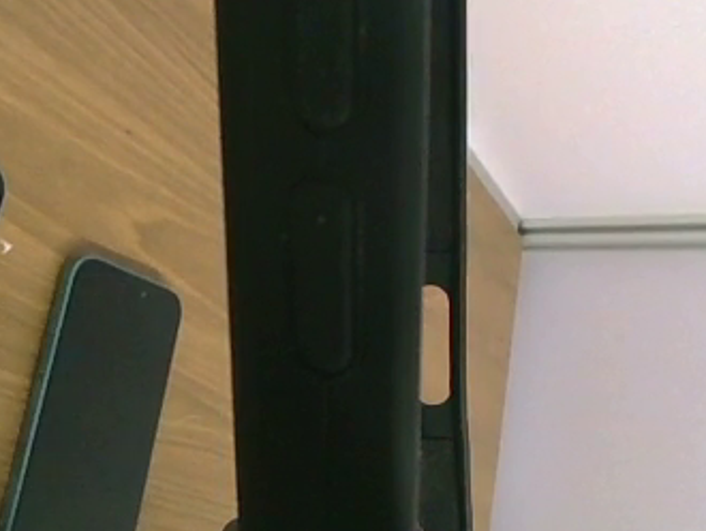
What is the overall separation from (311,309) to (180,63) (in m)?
0.383

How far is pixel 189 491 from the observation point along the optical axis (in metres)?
0.421

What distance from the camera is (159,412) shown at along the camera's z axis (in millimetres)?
389

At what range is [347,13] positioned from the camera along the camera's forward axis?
5.1 cm

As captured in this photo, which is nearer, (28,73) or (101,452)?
(28,73)

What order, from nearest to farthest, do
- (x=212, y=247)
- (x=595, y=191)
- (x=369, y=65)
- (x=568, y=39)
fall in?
(x=369, y=65) < (x=212, y=247) < (x=568, y=39) < (x=595, y=191)

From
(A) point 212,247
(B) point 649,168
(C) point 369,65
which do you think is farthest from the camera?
(B) point 649,168

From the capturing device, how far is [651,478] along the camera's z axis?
83.6 centimetres

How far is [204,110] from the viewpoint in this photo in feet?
1.420

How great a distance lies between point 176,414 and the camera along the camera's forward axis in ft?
1.356

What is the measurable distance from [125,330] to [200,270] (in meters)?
0.070

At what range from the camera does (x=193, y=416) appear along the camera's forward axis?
0.425 metres

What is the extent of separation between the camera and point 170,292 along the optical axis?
395mm

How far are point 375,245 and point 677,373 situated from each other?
876 millimetres

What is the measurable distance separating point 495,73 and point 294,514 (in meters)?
0.667

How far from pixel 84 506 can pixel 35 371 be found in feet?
0.205

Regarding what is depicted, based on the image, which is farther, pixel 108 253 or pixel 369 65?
pixel 108 253

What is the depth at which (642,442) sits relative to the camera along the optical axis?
85.1cm

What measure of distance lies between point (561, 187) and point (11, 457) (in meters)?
0.669

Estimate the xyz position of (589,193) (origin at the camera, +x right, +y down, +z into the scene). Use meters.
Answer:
(0.244, -0.074, 0.882)

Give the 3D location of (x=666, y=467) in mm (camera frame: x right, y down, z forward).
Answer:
(307, 199, 834)

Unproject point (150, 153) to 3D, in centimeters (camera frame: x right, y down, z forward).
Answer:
(-9.6, -5.3, 39.6)

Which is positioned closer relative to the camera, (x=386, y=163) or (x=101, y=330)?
(x=386, y=163)
